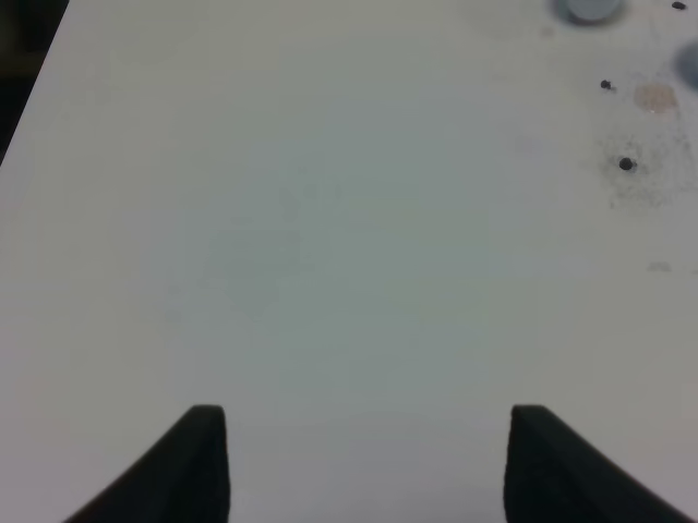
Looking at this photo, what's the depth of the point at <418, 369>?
14.5 in.
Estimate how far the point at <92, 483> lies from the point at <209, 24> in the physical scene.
14.5 in.
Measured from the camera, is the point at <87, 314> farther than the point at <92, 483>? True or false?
True.
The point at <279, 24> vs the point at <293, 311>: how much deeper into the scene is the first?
5.8 in.
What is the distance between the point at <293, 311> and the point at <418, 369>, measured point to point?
3.2 in.
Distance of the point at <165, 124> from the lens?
19.0 in.
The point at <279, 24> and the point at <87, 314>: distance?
11.1 in.
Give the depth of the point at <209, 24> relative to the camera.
21.4 in.
